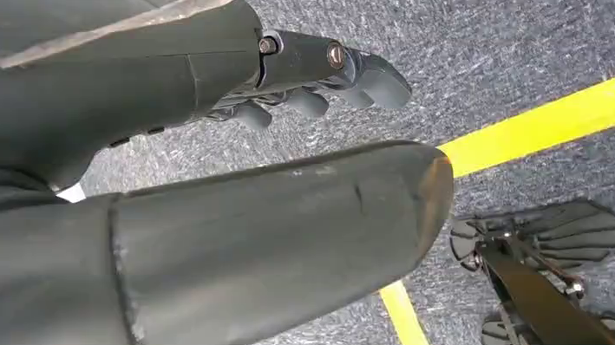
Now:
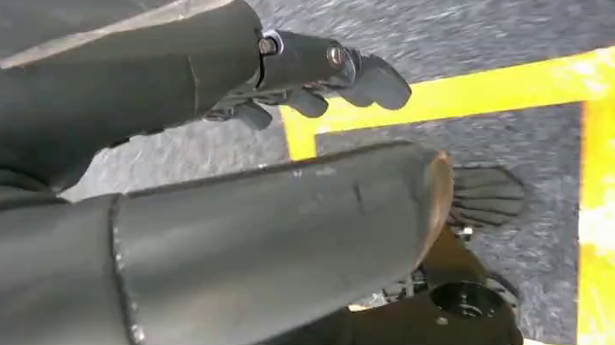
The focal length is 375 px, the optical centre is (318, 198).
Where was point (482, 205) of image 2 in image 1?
[573, 243]
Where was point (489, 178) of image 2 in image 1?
[572, 213]
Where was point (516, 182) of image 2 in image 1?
[605, 211]
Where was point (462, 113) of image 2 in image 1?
[522, 154]
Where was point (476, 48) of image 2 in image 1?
[519, 88]
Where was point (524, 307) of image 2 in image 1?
out of view
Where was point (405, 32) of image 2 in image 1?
[440, 91]
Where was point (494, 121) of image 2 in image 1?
[560, 154]
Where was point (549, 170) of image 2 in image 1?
out of view
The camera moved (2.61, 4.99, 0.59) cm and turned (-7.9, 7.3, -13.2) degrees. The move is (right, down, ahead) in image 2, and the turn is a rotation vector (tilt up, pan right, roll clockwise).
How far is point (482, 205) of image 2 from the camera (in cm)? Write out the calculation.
Same point in image 1: (573, 243)
Lens distortion: small
Without the rotation = (573, 243) rotated by (7.9, -7.3, 13.2) degrees = (496, 237)
Disparity in y = 237 − 205 = 32 px
Pixels from centre = 237 − 198 = 39 px
Depth = (focal length × move down − pixels from centre × move ahead) ÷ disparity = (375 × 4.99 − 39 × 0.59) ÷ 32 = (1871.25 − 23.01) ÷ 32 = 1848.24 ÷ 32 = 57.8 cm
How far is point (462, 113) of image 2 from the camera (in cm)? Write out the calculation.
Same point in image 1: (522, 154)
Lens distortion: small
Without the rotation = (522, 154) rotated by (7.9, -7.3, 13.2) degrees = (477, 146)
Disparity in y = 146 − 113 = 33 px
Pixels from centre = 146 − 198 = -52 px
Depth = (focal length × move down − pixels from centre × move ahead) ÷ disparity = (375 × 4.99 − (-52) × 0.59) ÷ 33 = (1871.25 − (-30.68)) ÷ 33 = 1901.93 ÷ 33 = 57.6 cm
